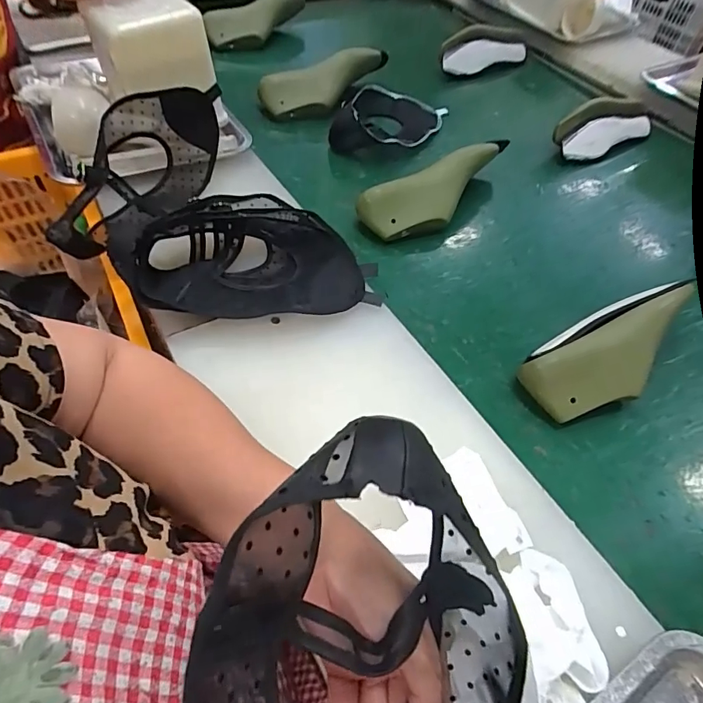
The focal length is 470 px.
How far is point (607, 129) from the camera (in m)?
0.857
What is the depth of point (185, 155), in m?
0.563
